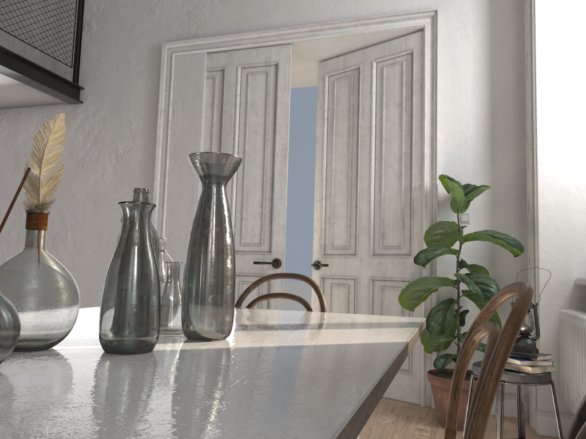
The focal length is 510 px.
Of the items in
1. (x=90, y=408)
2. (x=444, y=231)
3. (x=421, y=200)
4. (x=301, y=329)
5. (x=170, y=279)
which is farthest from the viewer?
(x=421, y=200)

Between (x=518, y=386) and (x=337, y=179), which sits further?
(x=337, y=179)

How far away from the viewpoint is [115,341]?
82 cm

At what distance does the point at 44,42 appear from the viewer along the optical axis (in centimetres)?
503

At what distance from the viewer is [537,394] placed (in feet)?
10.1

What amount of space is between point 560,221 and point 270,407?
3.09m

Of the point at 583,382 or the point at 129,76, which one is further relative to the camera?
the point at 129,76

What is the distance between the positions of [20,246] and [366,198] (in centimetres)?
333

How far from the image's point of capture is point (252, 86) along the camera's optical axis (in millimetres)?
4322

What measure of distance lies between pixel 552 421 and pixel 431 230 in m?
1.38

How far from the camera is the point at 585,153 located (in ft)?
10.2

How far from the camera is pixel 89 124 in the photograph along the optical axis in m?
4.76

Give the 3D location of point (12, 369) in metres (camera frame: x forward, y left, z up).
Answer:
(0.69, 0.38, -0.20)

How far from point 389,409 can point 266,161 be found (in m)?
2.13

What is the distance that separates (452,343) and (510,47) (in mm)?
2174

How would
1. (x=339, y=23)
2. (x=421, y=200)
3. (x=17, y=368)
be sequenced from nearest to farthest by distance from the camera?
(x=17, y=368)
(x=421, y=200)
(x=339, y=23)

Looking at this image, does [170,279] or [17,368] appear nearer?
[17,368]

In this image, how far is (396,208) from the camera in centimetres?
392

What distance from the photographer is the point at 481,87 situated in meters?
3.71

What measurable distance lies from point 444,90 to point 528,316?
2.07m

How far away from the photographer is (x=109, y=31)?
4796 millimetres

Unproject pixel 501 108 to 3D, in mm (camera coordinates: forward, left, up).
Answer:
(3649, -1500, 828)

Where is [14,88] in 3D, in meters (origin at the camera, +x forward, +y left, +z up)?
(4.50, 2.47, 1.20)
